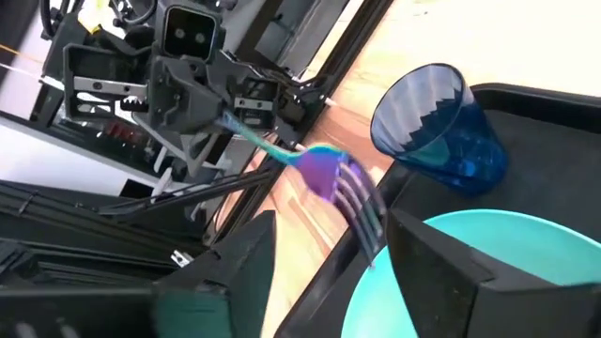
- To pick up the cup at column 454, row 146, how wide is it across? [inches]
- 3.0 inches.
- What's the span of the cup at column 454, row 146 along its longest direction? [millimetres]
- 128 millimetres.
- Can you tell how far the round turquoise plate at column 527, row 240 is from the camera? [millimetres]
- 233 millimetres.
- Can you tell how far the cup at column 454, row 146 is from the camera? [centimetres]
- 23.8 centimetres.
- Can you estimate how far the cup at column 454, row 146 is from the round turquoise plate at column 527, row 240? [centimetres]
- 9.2 centimetres.
